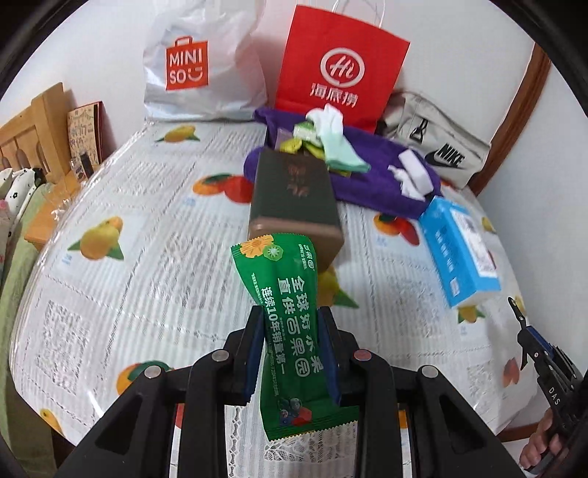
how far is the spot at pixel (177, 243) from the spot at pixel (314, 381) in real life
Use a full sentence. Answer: A straight line from the spot at pixel (314, 381) to the spot at pixel (177, 243) would be 184 millimetres long.
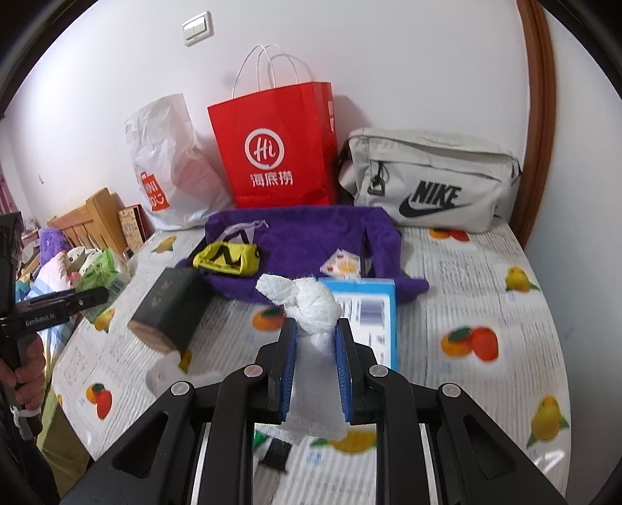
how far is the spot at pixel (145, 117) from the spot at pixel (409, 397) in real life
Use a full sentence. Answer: A straight line from the spot at pixel (409, 397) to the spot at pixel (145, 117) would be 573 millimetres long.
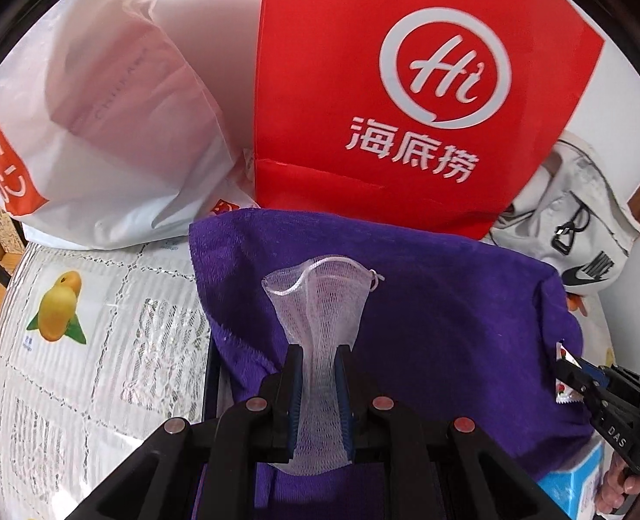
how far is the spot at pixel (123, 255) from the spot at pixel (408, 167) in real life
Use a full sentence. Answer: A straight line from the spot at pixel (408, 167) to the spot at pixel (123, 255) would be 235 millimetres long.
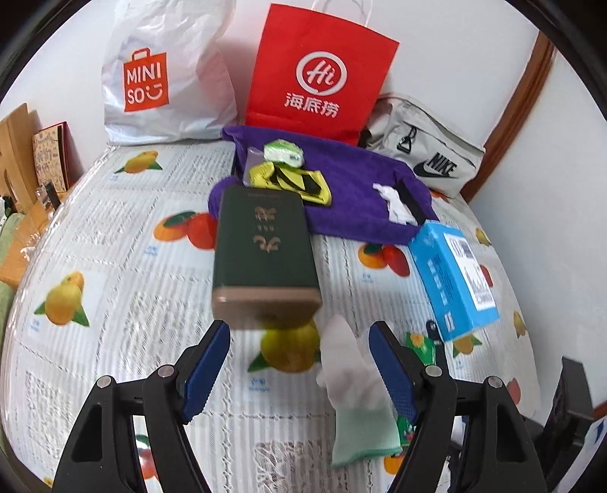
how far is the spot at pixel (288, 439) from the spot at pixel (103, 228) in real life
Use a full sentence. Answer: A straight line from the spot at pixel (103, 228) to the spot at pixel (288, 439) would be 298 millimetres long.
